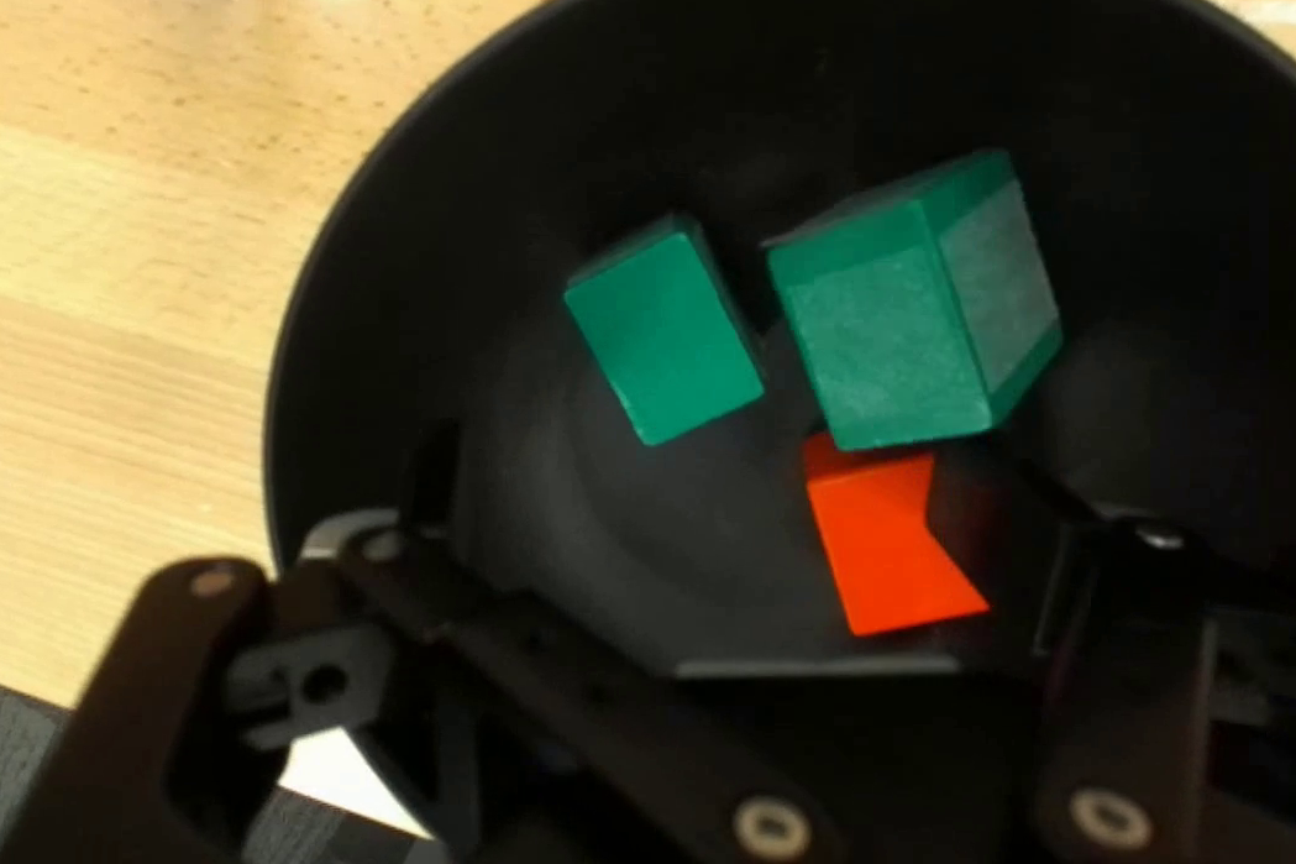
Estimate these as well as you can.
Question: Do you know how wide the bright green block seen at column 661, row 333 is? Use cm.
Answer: about 3 cm

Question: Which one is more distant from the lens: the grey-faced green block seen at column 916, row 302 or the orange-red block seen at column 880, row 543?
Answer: the orange-red block

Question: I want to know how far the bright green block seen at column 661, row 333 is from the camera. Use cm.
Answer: about 17 cm

